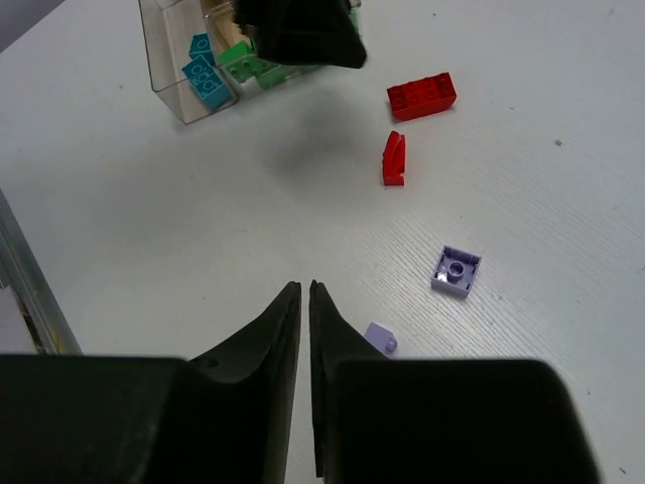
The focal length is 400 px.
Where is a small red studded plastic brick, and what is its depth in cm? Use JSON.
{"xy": [426, 96], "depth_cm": 38.7}
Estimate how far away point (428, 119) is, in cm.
40.1
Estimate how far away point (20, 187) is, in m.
0.508
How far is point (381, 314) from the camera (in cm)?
34.7
